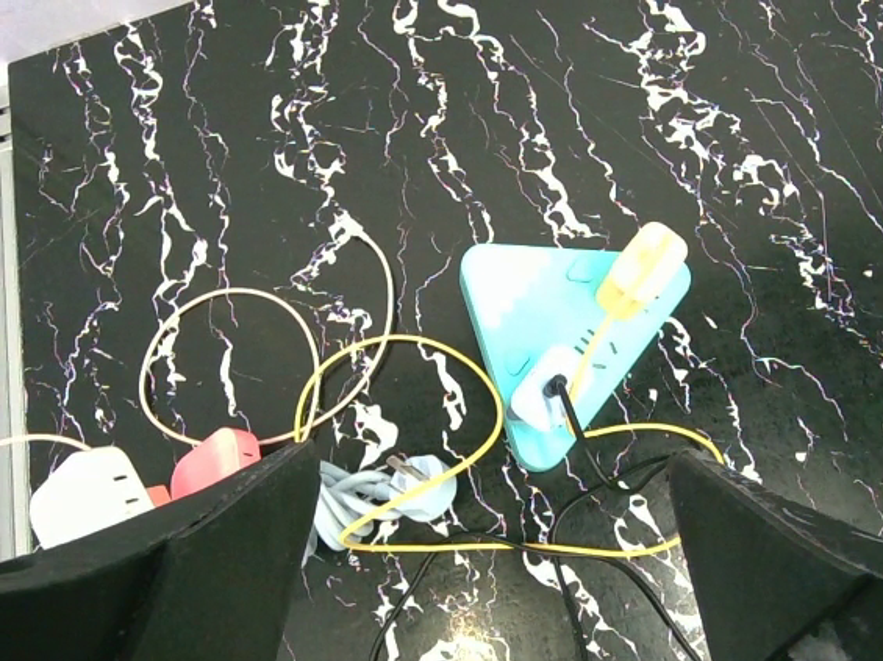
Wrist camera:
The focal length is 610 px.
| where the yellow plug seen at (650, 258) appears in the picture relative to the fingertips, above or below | above |
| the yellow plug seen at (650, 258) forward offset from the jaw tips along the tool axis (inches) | 6 |
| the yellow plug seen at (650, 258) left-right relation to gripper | right |
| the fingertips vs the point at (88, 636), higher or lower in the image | higher |
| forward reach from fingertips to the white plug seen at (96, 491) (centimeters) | 6 |
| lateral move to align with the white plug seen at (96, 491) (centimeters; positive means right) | -19 |
